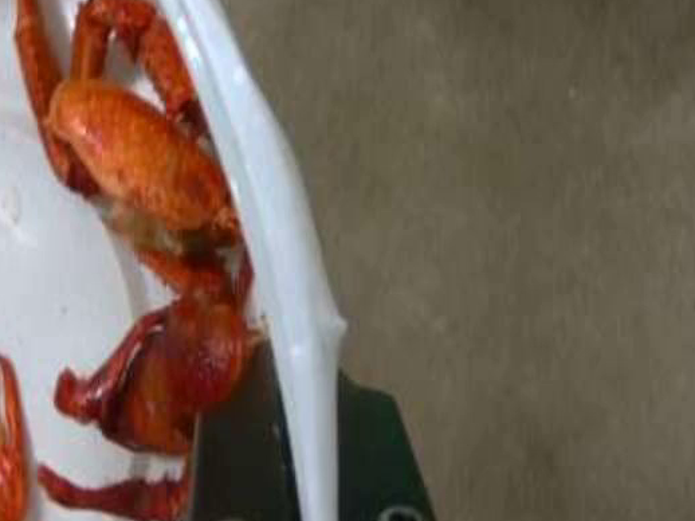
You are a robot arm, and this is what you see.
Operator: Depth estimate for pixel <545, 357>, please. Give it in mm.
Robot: 714 mm.
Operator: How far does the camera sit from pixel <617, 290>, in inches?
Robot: 27.6 in.
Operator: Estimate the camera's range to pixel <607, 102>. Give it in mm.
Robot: 710 mm.
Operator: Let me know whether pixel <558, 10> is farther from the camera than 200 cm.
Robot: No.
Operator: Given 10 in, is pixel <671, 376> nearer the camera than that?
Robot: No.
